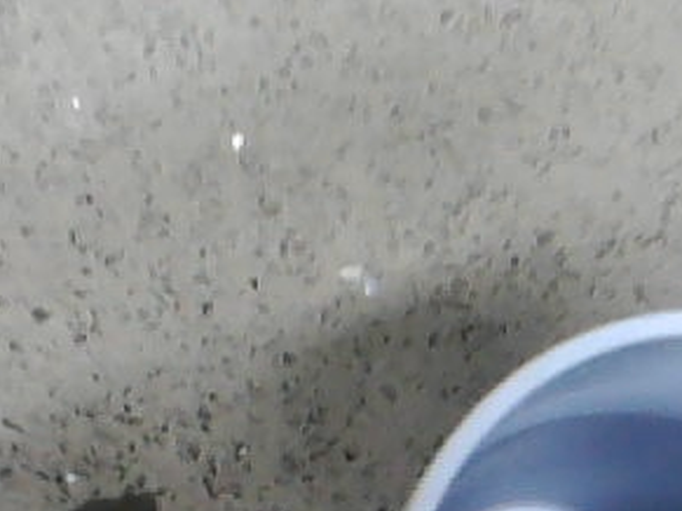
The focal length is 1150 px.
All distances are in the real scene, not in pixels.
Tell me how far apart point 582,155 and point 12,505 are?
134 millimetres

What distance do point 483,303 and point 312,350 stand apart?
1.44 inches

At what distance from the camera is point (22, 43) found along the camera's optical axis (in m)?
0.243

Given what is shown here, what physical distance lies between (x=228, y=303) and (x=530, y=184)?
0.068 meters

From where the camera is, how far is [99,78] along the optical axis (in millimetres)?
242

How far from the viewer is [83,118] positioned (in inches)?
9.44

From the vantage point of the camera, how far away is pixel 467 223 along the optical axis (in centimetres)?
23.9

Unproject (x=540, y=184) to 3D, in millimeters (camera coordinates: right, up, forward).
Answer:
(42, 15, 243)

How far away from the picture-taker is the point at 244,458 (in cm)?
22.4

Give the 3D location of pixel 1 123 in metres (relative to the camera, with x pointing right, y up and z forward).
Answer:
(-0.067, 0.026, 0.239)

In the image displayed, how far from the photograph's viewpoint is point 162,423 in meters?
0.225

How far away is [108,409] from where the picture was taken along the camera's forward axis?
0.737 ft

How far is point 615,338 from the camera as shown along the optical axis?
0.126 m

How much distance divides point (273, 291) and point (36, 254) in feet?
0.152

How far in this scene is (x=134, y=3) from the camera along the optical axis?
247 mm

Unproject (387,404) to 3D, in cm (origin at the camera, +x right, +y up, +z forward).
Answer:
(0.9, -3.0, 22.8)

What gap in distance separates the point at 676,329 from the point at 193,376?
0.399 ft

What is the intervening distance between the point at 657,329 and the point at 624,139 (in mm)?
127

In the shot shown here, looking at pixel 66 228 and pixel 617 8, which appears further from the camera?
pixel 617 8
